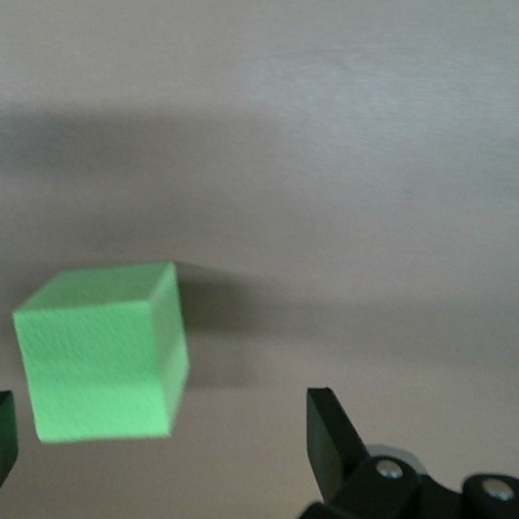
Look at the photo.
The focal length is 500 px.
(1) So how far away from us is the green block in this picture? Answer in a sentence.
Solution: The camera is 20.2 cm from the green block.
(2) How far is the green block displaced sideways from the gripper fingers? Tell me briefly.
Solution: Close to 2.8 cm left.
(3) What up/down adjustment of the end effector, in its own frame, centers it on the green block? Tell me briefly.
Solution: A correction of 0.8 cm up.
